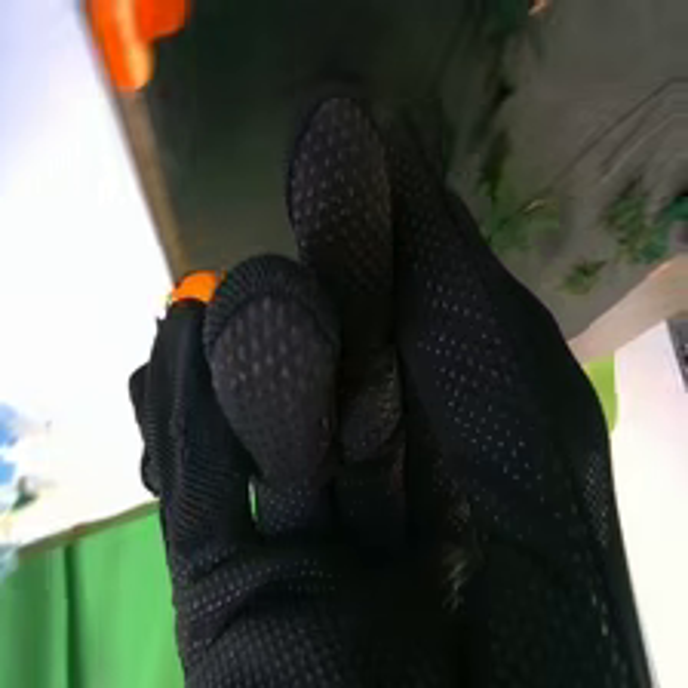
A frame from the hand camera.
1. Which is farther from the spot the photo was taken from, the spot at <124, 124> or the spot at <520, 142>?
the spot at <520, 142>
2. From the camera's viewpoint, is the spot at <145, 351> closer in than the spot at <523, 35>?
no
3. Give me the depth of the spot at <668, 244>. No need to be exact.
272 millimeters
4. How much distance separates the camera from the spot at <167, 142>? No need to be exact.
107 millimeters
